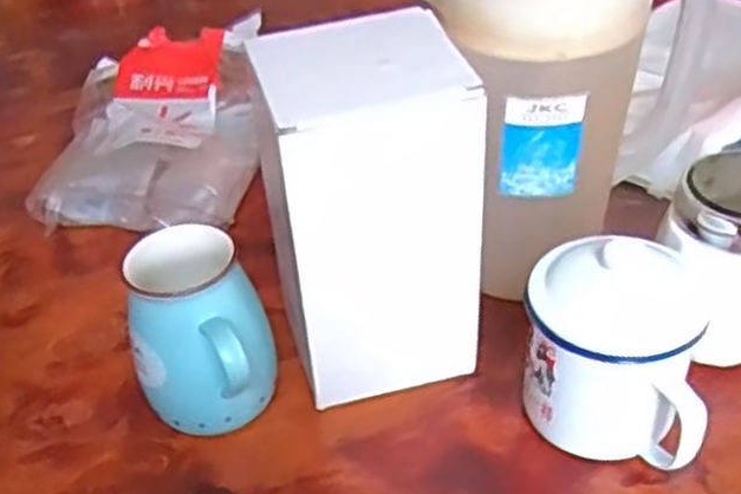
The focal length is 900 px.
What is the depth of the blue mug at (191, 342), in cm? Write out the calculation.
Edge pixels: (173, 225), (225, 434)
Actual size ≈ 12.6 cm
Apparent size = √((225 − 173)² + (434 − 225)²) = 215 px
Depth = focal length × actual size ÷ apparent size = 900 × 12.6 ÷ 215 = 52.7 cm
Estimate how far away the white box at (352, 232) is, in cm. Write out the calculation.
Edge pixels: (354, 18), (415, 387)
Actual size ≈ 22.0 cm
Apparent size = √((415 − 354)² + (387 − 18)²) = 374 px
Depth = focal length × actual size ÷ apparent size = 900 × 22.0 ÷ 374 = 52.9 cm
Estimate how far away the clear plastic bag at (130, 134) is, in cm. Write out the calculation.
Edge pixels: (42, 174), (255, 172)
Actual size ≈ 18.1 cm
Apparent size = √((255 − 42)² + (174 − 172)²) = 213 px
Depth = focal length × actual size ÷ apparent size = 900 × 18.1 ÷ 213 = 76.5 cm
